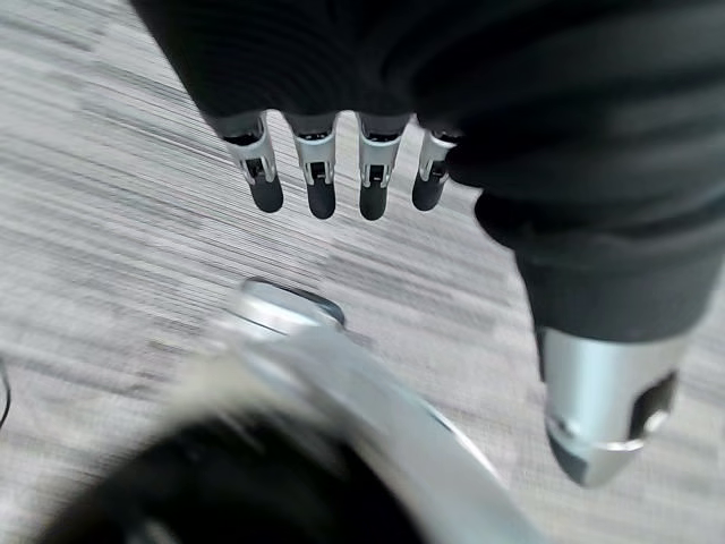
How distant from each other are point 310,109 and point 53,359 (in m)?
0.62

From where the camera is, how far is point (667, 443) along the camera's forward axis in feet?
2.49

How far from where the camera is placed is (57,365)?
1.642ft

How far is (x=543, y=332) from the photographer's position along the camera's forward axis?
7.5 centimetres

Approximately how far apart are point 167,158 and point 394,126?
1.822 ft

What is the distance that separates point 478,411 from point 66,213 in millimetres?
752

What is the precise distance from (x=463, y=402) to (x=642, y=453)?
1.424 feet

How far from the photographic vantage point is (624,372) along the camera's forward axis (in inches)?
2.73

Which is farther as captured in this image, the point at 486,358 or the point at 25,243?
the point at 486,358

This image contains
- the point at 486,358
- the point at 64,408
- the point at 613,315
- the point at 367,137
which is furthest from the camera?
the point at 486,358

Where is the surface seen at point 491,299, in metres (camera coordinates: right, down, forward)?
(0.236, 0.015, 0.679)

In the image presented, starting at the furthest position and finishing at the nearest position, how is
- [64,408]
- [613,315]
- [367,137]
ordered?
[64,408], [367,137], [613,315]

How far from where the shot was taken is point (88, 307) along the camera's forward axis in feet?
1.69

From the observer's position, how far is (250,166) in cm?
14.5

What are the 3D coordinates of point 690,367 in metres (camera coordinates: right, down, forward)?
(0.713, 0.167, 0.776)

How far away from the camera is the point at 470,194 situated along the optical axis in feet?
2.23

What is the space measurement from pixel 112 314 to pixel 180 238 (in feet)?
0.48

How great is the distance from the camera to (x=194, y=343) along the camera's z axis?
0.53 metres

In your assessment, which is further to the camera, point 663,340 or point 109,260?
point 109,260

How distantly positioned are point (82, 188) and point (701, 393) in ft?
4.12

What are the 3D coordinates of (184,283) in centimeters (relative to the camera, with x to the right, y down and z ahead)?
(-27.9, -1.3, 53.7)

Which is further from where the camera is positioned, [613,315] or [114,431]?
[114,431]

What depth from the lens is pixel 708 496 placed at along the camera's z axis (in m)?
0.78
